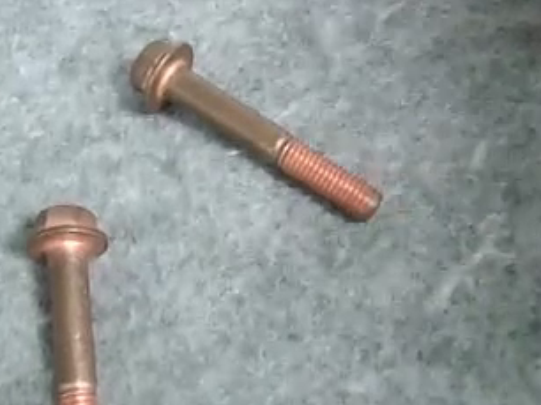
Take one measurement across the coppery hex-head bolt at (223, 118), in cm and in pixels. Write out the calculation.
Actual span ≈ 7.4 cm
Edge pixels: (140, 55), (357, 220)
Span in the image = √((357 − 140)² + (220 − 55)²) = 273 px
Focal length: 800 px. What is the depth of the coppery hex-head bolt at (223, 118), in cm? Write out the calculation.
Depth = focal length × actual span ÷ span in the image = 800 × 7.4 ÷ 273 = 21.7 cm
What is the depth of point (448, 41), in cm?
22.7
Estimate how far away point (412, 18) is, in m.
0.231
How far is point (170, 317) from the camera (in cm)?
20.1
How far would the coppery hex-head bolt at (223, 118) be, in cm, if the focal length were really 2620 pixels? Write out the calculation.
Depth = focal length × actual span ÷ span in the image = 2620 × 7.4 ÷ 273 = 71.0 cm
